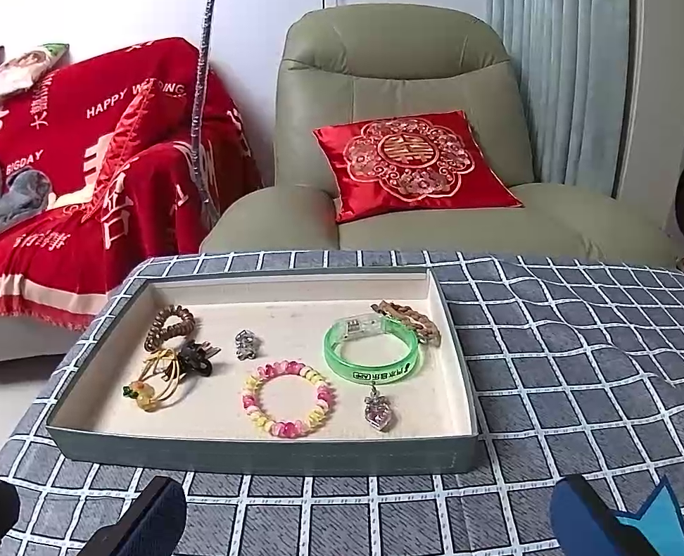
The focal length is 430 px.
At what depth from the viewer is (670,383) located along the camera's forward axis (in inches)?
11.37

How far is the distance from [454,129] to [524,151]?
0.327m

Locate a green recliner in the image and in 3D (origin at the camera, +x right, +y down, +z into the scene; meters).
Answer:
(400, 89), at (0.164, -0.577, 1.215)

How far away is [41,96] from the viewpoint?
4.218ft

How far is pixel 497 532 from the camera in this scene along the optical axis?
20.0 cm

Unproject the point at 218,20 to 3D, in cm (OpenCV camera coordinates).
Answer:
(-49.6, -105.6, 147.6)

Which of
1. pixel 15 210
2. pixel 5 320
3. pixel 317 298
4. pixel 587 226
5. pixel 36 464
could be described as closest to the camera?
pixel 36 464

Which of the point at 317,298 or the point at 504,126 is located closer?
the point at 317,298

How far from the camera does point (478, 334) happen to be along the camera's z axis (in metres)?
0.368

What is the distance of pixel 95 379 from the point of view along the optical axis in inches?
12.31

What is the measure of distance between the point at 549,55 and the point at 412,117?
1.776 feet

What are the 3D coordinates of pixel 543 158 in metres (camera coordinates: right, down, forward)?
(0.640, -0.415, 1.270)

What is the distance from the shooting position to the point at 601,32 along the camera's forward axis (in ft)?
2.957

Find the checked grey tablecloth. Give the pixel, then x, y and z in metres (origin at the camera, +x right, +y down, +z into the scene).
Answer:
[590, 370], at (0.210, 0.071, 0.318)

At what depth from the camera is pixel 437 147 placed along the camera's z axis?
3.335 ft

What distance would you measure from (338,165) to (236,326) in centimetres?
73.8

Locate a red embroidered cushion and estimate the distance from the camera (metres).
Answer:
[410, 162], 0.977 metres

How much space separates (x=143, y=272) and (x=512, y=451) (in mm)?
461

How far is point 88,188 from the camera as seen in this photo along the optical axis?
1333mm

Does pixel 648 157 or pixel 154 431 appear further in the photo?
pixel 648 157
